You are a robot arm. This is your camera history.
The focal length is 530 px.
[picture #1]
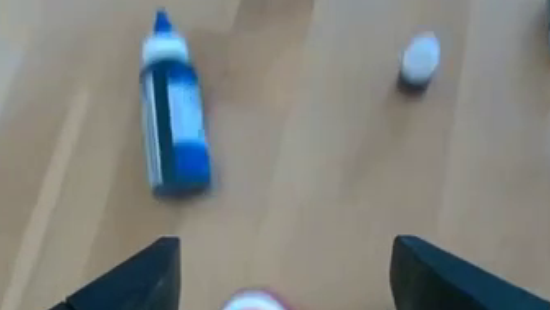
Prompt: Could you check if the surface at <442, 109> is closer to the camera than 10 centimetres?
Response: no

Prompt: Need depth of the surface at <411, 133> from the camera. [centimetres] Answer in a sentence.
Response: It's about 31.3 centimetres away.

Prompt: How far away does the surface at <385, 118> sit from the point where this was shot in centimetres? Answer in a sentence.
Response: That's 31.7 centimetres.

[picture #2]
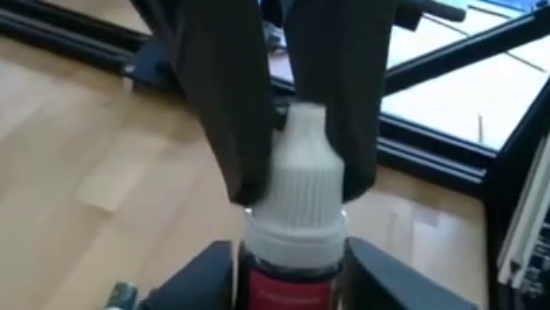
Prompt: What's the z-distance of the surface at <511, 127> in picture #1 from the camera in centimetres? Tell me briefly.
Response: 31.0 centimetres, roughly.

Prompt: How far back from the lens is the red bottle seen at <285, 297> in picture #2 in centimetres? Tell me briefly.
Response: Around 9.2 centimetres.

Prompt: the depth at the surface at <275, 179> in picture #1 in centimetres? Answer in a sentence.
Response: That's 31.0 centimetres.

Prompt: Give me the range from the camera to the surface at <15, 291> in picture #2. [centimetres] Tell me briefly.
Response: 37.7 centimetres, roughly.

